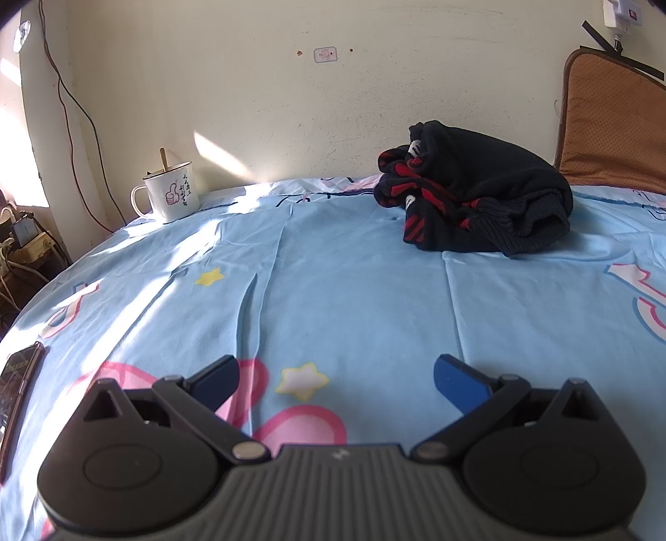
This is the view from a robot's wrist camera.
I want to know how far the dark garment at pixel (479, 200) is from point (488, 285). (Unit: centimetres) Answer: 9.4 centimeters.
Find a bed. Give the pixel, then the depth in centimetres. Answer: (333, 258), 26.2 centimeters
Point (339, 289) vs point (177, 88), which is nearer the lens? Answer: Point (339, 289).
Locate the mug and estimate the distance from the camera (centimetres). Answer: (169, 196), 42.5 centimeters
